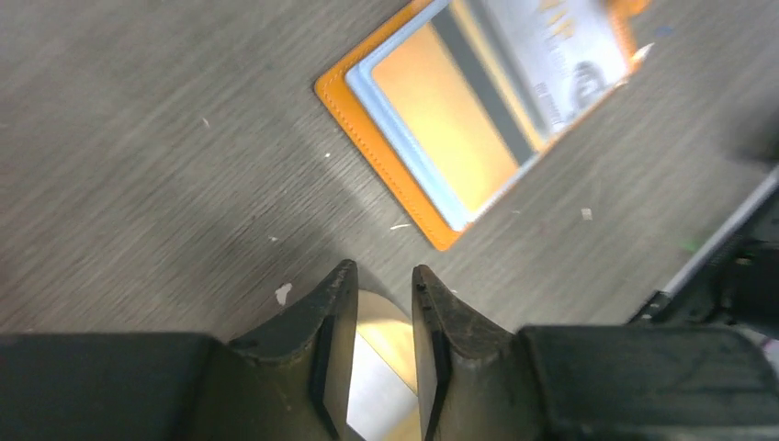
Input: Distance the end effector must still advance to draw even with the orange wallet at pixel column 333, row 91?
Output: 0.073 m
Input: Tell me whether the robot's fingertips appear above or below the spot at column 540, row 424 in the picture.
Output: above
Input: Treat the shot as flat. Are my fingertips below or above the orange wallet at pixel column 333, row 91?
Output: below
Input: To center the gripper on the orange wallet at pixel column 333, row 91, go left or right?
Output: left
